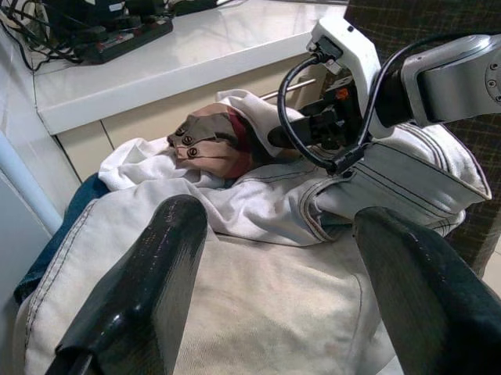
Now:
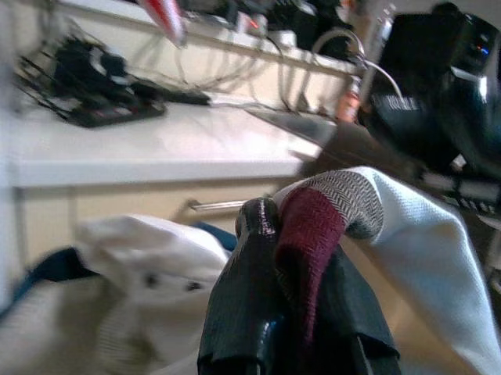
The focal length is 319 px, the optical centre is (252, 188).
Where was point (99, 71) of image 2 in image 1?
[94, 3]
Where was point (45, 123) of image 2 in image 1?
[59, 71]
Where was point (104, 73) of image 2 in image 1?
[100, 4]
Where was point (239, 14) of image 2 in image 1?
out of view
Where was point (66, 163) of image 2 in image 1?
[85, 100]
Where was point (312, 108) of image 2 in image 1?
out of view
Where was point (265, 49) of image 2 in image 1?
out of view
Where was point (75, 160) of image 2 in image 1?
[93, 95]
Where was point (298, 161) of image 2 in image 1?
hidden
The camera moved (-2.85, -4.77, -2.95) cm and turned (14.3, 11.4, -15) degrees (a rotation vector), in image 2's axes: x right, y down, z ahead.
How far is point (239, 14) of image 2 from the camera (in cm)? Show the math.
In image 1: out of view, so can't triangulate
Estimated depth ≈ 95.2 cm
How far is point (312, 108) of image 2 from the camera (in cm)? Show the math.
In image 1: out of view, so can't triangulate
Estimated depth ≈ 132.8 cm
